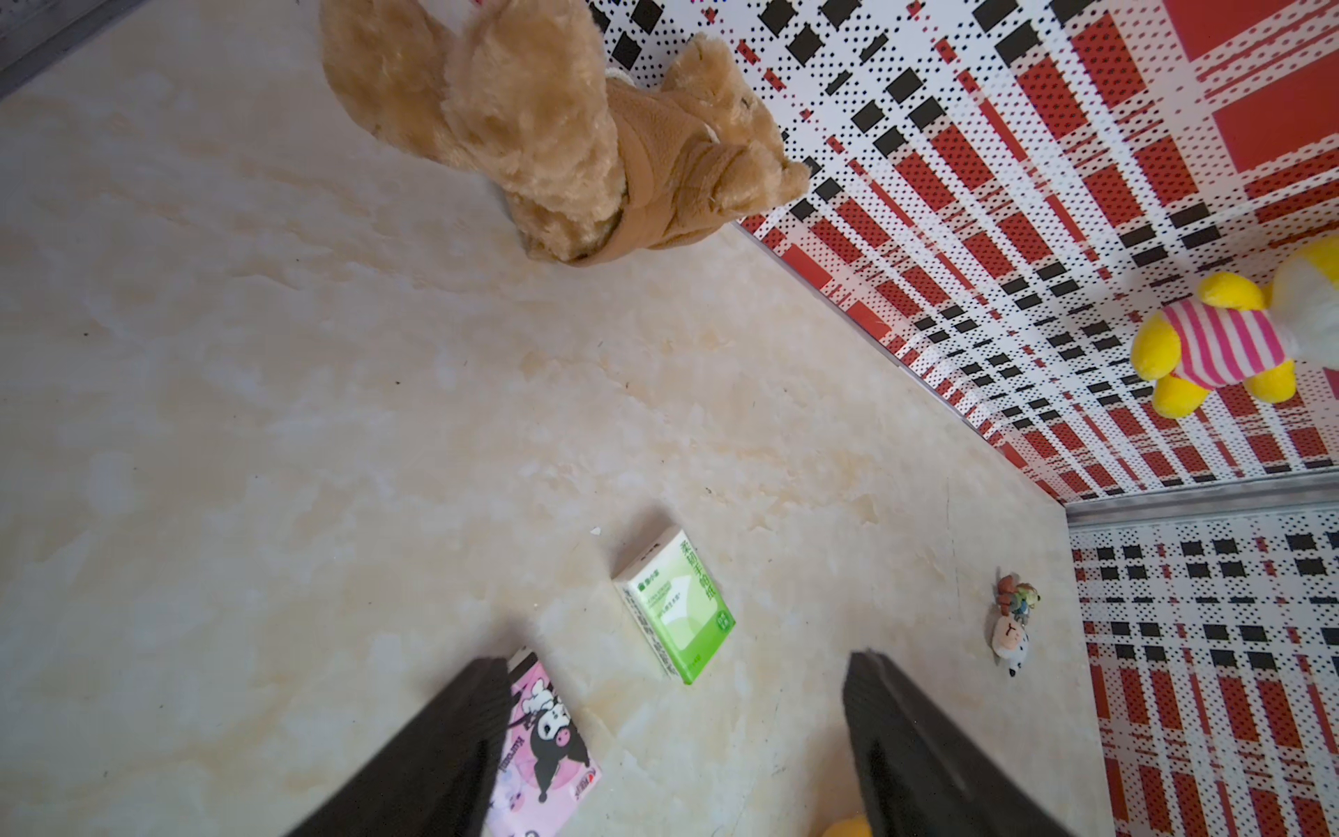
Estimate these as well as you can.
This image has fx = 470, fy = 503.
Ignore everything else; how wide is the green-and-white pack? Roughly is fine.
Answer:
The green-and-white pack: about 5 centimeters.
